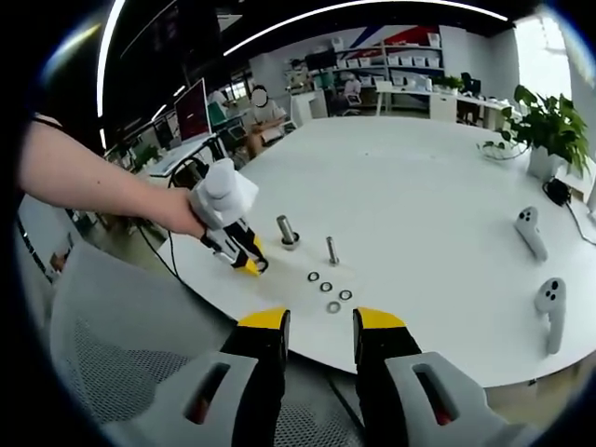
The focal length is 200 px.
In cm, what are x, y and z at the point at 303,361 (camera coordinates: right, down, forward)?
(-1.1, 17.9, 21.2)

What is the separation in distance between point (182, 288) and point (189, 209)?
237mm

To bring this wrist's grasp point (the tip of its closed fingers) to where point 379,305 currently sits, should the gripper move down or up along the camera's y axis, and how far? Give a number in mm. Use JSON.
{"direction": "down", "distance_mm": 58}

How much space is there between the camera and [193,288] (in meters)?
0.34

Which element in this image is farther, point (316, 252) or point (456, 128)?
point (456, 128)

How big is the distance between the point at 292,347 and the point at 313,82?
5363mm

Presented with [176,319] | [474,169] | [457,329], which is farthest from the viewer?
[474,169]

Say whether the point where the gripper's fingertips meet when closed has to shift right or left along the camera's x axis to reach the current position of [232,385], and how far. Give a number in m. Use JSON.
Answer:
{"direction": "left", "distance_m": 0.036}

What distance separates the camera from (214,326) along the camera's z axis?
0.904ft

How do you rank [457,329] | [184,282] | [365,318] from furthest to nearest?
[184,282] → [457,329] → [365,318]

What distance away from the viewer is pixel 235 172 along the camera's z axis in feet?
0.73

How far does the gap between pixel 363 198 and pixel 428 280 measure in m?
0.24

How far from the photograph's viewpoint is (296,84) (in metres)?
4.30

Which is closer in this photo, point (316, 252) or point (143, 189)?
point (143, 189)

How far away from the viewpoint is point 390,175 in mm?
487

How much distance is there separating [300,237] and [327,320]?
0.586ft

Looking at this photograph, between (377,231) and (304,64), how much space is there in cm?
546.0

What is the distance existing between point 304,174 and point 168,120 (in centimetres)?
515.3

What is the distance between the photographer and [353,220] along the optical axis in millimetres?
390

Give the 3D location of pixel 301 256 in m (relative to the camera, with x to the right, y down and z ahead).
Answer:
(-0.019, 0.057, 0.349)

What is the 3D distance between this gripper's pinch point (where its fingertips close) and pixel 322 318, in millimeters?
148

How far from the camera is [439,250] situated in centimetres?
28.7

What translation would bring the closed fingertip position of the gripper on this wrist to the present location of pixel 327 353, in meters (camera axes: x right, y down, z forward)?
(0.008, 0.109, 0.086)

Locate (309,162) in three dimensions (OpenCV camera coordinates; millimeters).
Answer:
(-8, -212, 649)

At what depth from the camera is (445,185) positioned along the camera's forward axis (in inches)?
16.08

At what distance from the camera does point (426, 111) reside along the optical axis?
3.38 meters

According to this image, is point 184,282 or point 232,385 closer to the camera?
point 232,385
